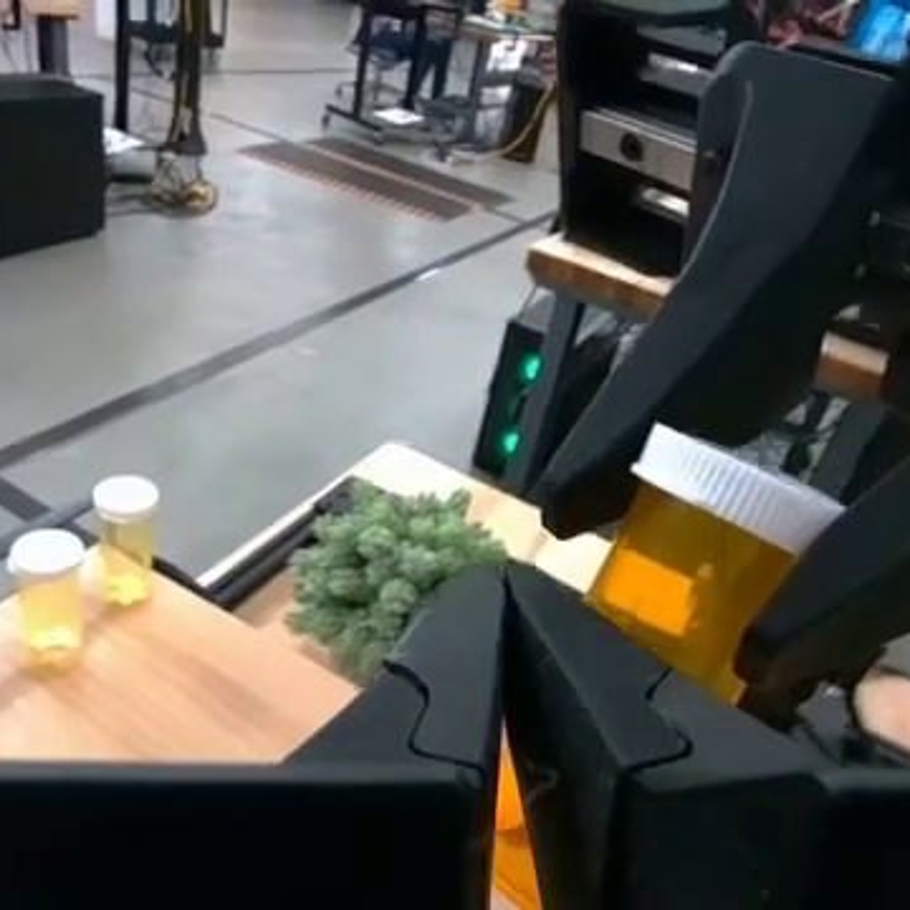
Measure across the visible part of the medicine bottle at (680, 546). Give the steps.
Actual size ≈ 2.3 cm
Endpoints: (625, 516), (769, 595)
Apparent size = √((769 − 625)² + (595 − 516)²) = 164 px
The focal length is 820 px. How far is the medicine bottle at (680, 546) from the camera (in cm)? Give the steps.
Depth = focal length × actual size / apparent size = 820 × 2.3 / 164 = 11.5 cm
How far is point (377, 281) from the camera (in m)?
3.433
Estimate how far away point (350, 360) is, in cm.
280.5
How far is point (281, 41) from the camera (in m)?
5.840
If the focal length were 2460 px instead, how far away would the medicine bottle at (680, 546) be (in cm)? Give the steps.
Depth = focal length × actual size / apparent size = 2460 × 2.3 / 164 = 34.5 cm
